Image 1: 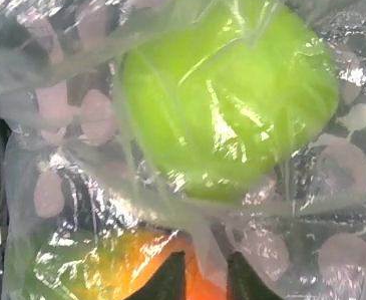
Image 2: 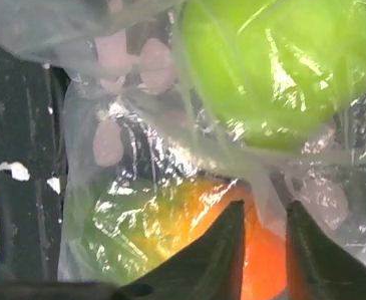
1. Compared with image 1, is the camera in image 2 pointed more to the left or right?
Left.
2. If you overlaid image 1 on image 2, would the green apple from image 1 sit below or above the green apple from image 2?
Below.
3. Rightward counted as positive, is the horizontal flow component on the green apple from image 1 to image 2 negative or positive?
Positive.
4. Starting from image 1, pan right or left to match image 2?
Left.
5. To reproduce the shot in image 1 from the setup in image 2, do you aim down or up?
Up.
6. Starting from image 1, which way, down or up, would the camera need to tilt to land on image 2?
Down.
